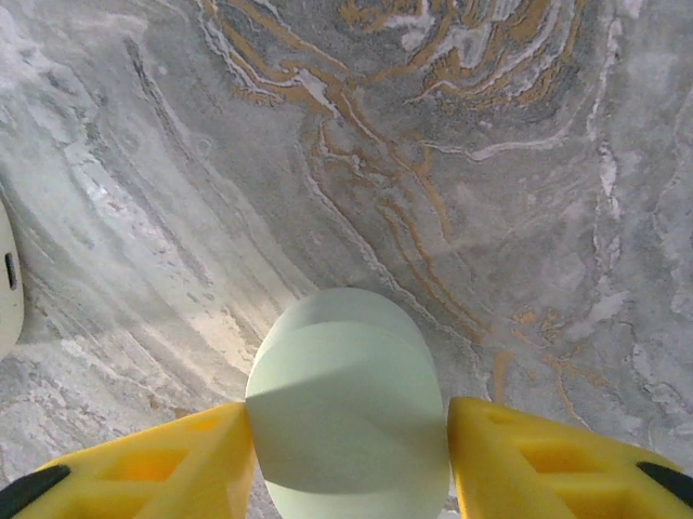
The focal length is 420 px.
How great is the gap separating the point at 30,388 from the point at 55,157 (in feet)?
0.213

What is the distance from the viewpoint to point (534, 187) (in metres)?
0.093

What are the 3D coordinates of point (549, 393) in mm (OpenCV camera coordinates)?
(53, 35, 109)

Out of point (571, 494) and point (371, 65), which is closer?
point (571, 494)

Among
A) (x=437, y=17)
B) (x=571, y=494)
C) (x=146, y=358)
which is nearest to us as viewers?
(x=571, y=494)

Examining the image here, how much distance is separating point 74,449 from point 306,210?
98 millimetres

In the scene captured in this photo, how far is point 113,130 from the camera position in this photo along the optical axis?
92 mm

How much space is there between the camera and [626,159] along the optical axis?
9.1 centimetres

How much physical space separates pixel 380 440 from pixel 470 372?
0.144 feet

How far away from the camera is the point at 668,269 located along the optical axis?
9.8 centimetres

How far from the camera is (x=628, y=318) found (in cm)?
10.2

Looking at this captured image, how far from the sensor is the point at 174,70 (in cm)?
8.8

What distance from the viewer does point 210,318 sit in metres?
0.106

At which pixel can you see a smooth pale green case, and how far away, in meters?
(347,378), 0.070 meters

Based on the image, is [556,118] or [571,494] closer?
[571,494]

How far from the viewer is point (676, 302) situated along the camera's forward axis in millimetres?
101

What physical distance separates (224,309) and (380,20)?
0.074 metres

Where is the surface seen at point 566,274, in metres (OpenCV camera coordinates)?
(0.052, 0.003, 0.099)
